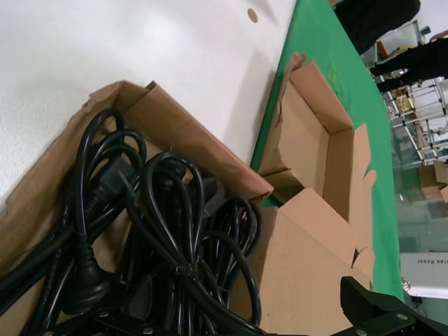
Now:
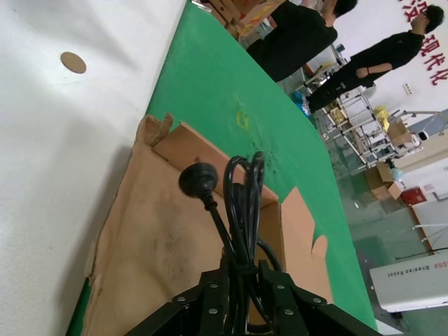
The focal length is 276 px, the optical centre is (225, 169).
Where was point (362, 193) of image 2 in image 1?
[410, 189]
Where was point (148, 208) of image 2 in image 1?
[284, 106]
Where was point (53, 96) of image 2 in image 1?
[246, 33]
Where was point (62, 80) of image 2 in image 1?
[248, 25]
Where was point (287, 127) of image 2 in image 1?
[361, 90]
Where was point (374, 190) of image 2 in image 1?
[424, 189]
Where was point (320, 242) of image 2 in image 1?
[371, 174]
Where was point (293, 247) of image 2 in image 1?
[357, 159]
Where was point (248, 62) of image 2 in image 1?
[340, 32]
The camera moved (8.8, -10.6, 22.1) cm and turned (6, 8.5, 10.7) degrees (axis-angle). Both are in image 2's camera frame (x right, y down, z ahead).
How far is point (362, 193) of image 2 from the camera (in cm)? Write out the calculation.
In image 1: (410, 189)
Lens distortion: small
Without the rotation = (410, 189) rotated by (-6, -8.5, -10.7) degrees = (360, 187)
Shift in y = 187 - 193 = -6 px, too small to triangulate
Depth by eye ~ 412.3 cm
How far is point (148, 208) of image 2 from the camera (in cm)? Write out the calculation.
In image 1: (284, 106)
Lens distortion: small
Without the rotation = (284, 106) rotated by (-6, -8.5, -10.7) degrees = (232, 131)
Shift in x = 232 - 148 = 84 px
Pixels from centre = 232 - 225 = 7 px
Depth = (focal length * move right - pixels from centre * move ahead) / shift = (276 * 8.8 - 7 * 22.1) / 84 = (2428.8 - 154.7) / 84 = 2274.1 / 84 = 27.1 cm
